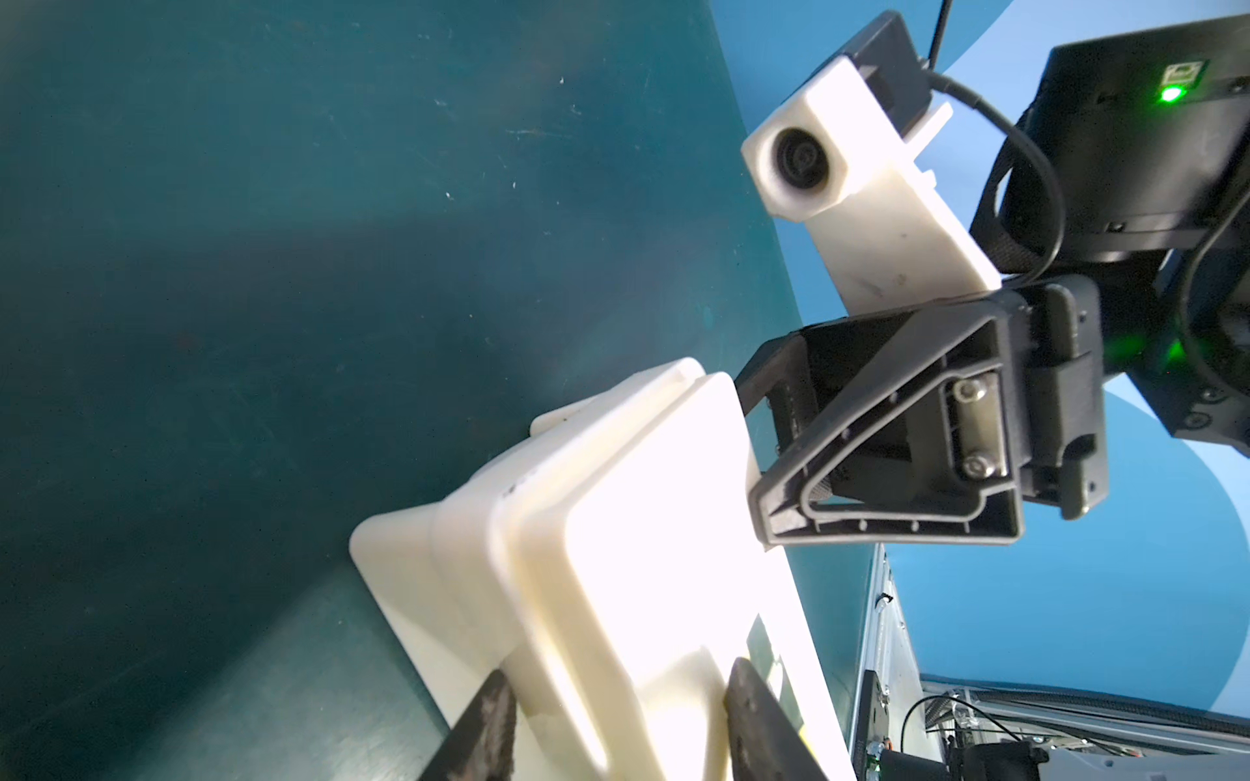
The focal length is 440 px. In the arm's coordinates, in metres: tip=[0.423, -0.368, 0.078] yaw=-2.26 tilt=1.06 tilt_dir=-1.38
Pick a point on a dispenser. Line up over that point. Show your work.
Dispenser: at (641, 541)
Where the gripper would land: (618, 667)
Gap right in the image ≈ -0.008 m, ignoring height (the point only appears right of the landing spot because of the viewpoint)
Gap up in the image ≈ 0.024 m
Image right, in the arm's axes = (cos(yaw), sin(yaw)) = (cos(-2.26), sin(-2.26)) = (-0.636, -0.772)
Image up, in the arm's axes = (-sin(yaw), cos(yaw)) = (0.772, -0.636)
Move = gap right × image right + gap up × image up = -0.008 × (-0.636, -0.772) + 0.024 × (0.772, -0.636) = (0.024, -0.009) m
Target = tip + move = (0.423, -0.368) + (0.024, -0.009) = (0.447, -0.377) m
Length of the move = √(0.024² + (-0.009)²) = 0.026 m
Lined up already (within 0.02 m)? 0.026 ≥ 0.02, so no
